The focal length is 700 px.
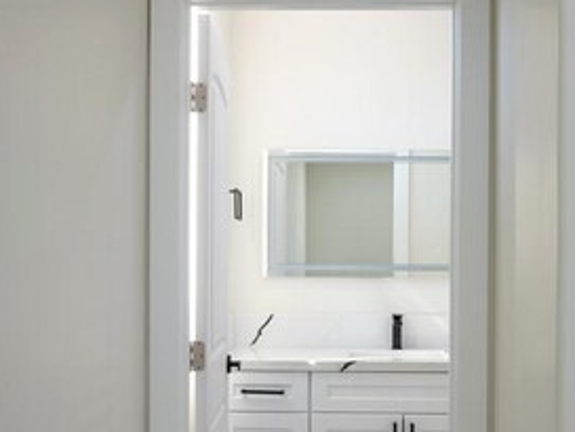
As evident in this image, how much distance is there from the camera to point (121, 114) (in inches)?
73.1

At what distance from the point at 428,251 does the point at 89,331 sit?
90.6 inches

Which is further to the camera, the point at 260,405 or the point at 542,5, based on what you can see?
the point at 260,405

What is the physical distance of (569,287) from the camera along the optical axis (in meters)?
1.36

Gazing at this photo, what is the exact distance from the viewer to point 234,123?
3720mm

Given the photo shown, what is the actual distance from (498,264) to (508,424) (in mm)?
436

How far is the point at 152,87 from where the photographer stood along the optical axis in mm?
2066

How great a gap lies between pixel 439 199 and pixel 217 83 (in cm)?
160

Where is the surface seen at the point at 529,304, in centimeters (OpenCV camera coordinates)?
(56, 21, 158)

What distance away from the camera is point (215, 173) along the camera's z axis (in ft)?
7.84

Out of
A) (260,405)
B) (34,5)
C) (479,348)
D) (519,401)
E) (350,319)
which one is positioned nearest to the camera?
(34,5)

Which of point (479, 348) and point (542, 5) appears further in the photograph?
point (479, 348)

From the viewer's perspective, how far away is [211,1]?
2.10 meters

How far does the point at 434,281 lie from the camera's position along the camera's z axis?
141 inches

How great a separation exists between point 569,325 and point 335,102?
2505 mm

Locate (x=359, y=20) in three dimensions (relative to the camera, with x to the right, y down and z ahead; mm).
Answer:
(378, -1011, 3716)

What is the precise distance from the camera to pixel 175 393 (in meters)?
2.00

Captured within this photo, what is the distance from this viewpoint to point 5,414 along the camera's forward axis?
4.06 feet

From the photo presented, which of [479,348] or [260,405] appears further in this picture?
[260,405]

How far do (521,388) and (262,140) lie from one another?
7.63 ft

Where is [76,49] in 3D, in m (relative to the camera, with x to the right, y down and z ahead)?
(-0.46, -0.36, 1.60)

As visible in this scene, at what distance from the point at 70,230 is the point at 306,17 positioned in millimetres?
2494

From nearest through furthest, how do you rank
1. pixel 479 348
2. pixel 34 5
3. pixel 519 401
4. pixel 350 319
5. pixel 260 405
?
pixel 34 5
pixel 519 401
pixel 479 348
pixel 260 405
pixel 350 319
